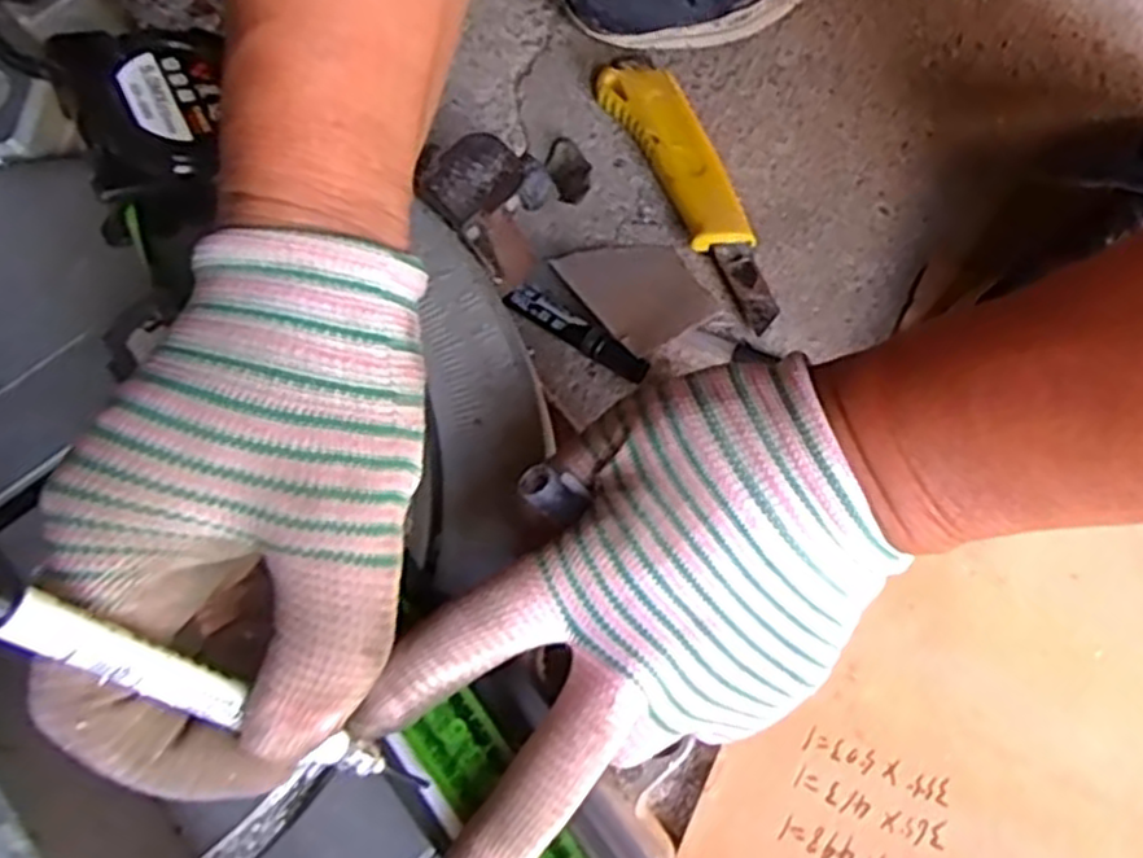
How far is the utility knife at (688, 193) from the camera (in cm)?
47.6
